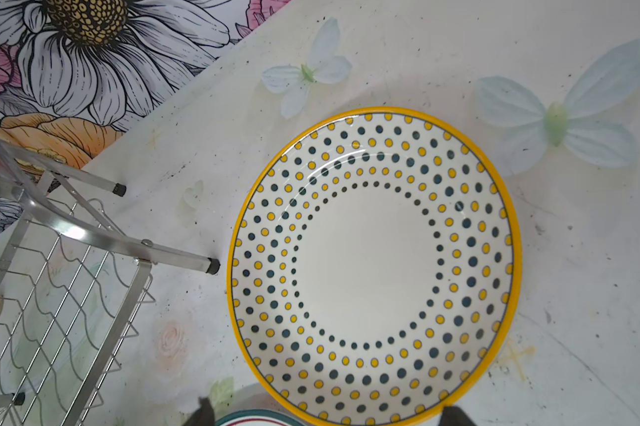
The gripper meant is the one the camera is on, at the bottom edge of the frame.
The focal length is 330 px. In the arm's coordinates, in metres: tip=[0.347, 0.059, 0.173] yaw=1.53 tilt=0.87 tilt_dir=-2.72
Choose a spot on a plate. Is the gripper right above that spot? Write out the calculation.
Plate: pixel (373, 274)
Where the gripper would land: (428, 378)
Gap right in the image ≈ -0.041 m
Gap up in the image ≈ 0.067 m
Image right, in the arm's axes = (cos(yaw), sin(yaw)) = (cos(1.53), sin(1.53)) = (0.041, 0.999)
Image up, in the arm's axes = (-sin(yaw), cos(yaw)) = (-0.999, 0.041)
Move = gap right × image right + gap up × image up = -0.041 × (0.041, 0.999) + 0.067 × (-0.999, 0.041) = (-0.069, -0.038) m
New position = tip + move = (0.347, 0.059) + (-0.069, -0.038) = (0.278, 0.021) m
Length of the move = √((-0.069)² + (-0.038)²) = 0.079 m
Lined up (within 0.02 m)? 0.079 ≥ 0.02, so no
